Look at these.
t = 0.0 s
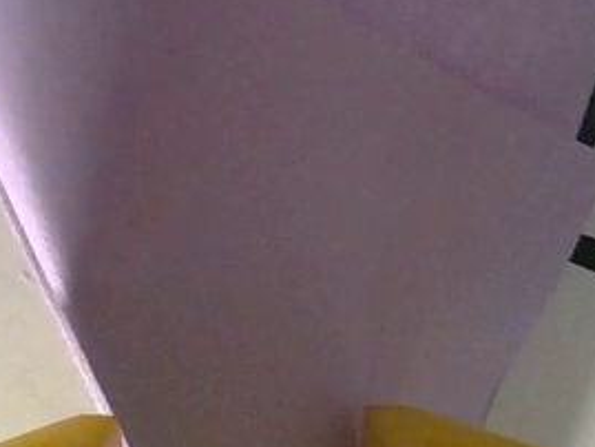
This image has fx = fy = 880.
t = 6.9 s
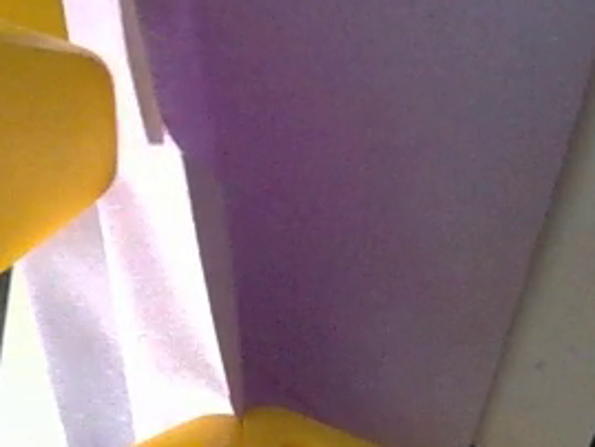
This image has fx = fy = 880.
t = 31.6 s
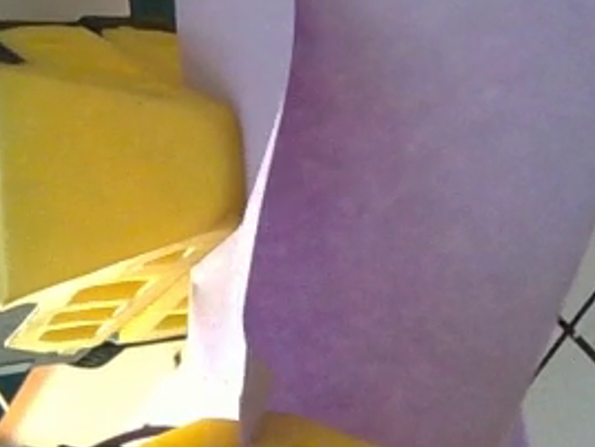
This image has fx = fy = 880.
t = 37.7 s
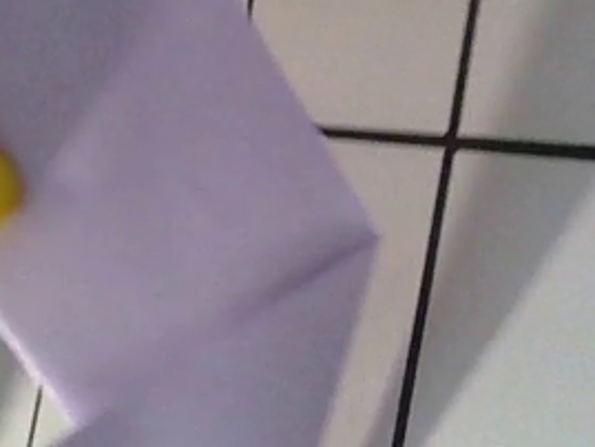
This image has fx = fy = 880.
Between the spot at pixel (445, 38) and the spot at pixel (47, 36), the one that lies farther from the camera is the spot at pixel (445, 38).
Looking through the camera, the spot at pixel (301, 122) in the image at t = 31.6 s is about 97 millimeters away.
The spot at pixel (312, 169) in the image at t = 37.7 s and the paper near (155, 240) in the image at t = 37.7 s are 39 millimeters apart.
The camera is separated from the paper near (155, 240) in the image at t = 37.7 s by 196 millimeters.
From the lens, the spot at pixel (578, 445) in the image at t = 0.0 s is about 119 millimeters away.
